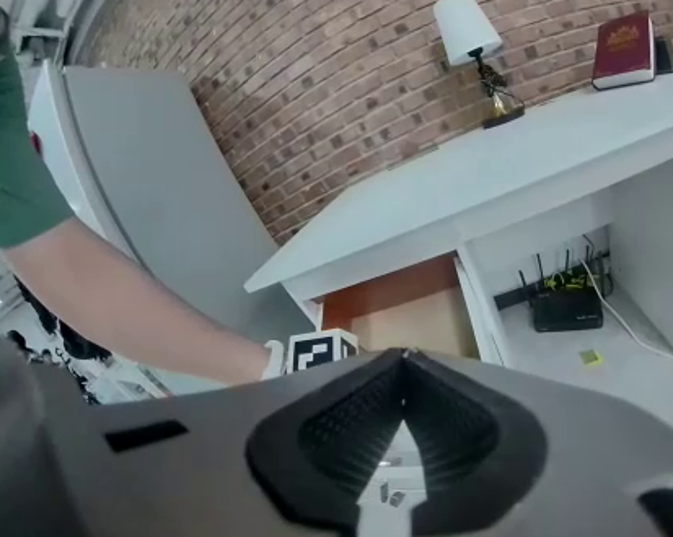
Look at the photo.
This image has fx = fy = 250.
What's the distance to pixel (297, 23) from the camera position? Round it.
61 cm

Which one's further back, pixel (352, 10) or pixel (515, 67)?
pixel (352, 10)

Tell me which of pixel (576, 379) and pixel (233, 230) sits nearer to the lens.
pixel (576, 379)

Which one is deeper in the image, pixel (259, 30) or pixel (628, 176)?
pixel (259, 30)

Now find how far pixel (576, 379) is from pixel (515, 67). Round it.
101 cm

